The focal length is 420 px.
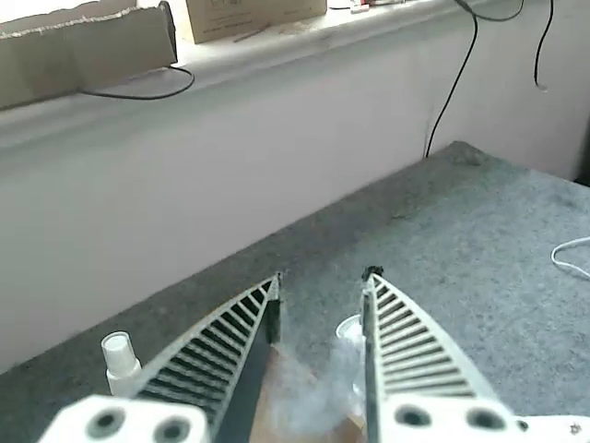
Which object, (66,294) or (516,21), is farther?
(516,21)

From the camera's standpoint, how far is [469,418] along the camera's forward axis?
2.91 inches

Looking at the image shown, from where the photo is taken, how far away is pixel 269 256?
56.0 centimetres

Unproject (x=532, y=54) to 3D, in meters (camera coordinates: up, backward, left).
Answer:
(0.315, -0.790, -0.451)

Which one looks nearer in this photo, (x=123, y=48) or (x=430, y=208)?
(x=123, y=48)

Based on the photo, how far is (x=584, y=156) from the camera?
116.0 cm

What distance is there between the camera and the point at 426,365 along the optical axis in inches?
3.56

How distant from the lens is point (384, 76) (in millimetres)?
595

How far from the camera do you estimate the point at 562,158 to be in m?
1.080

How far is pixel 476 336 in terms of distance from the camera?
41.9cm

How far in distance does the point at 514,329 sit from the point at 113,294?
44.2 centimetres

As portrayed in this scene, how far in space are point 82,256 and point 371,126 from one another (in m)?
0.424

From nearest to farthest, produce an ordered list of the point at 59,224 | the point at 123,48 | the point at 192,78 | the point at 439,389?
the point at 439,389 → the point at 123,48 → the point at 192,78 → the point at 59,224

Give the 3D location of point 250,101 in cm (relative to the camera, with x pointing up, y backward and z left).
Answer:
(14.1, -48.7, 5.2)

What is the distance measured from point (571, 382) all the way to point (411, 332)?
36.3 cm

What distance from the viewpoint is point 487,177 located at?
2.144 ft

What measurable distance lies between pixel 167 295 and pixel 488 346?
1.207 ft

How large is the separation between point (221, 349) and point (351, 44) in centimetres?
51.2

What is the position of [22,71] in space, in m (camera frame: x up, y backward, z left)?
(0.117, -0.325, 0.213)

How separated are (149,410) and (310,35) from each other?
0.466m

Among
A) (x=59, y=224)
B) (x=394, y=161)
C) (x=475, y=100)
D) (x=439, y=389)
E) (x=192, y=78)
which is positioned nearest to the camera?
(x=439, y=389)

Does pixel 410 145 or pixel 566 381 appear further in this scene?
pixel 410 145

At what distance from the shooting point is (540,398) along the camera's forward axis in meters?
0.359
